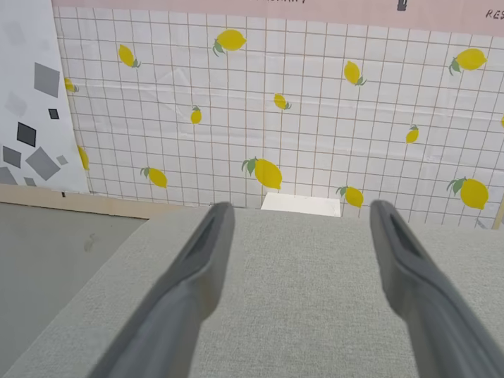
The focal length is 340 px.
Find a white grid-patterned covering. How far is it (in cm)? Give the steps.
Location: (331, 141)
Endpoints: (290, 193), (303, 21)
Apparent size = √((303 − 290)² + (193 − 21)²) = 172 px
Physical size ≈ 45.2 cm
Depth = focal length × physical size / apparent size = 340 × 45.2 / 172 = 89.3 cm
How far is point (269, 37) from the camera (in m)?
0.832
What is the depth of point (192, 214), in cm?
49.7
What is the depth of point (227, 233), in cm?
9.5
